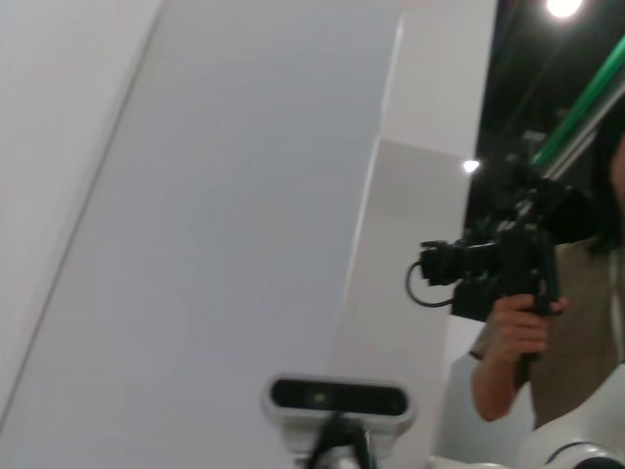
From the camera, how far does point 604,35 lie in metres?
3.202

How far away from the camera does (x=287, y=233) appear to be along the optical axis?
79.7 centimetres

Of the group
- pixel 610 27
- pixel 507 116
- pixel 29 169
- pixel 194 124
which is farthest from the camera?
pixel 507 116

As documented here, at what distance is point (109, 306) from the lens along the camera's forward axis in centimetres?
76.0

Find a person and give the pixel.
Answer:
(547, 331)

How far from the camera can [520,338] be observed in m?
0.800

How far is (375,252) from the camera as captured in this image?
1698 mm

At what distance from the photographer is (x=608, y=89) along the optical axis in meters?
2.789

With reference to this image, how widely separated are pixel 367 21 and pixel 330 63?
9.5 centimetres

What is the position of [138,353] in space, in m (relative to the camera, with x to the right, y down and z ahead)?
(-0.208, 0.144, 0.743)

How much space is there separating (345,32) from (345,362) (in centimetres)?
94.7

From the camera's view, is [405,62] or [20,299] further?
[405,62]

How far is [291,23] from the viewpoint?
35.42 inches

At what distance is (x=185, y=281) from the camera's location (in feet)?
2.532

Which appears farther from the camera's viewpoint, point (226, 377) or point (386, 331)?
point (386, 331)

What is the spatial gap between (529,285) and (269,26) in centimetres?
53.1

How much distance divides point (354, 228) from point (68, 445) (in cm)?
44.3

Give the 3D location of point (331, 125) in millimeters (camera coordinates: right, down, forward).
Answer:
(37, -160, 851)
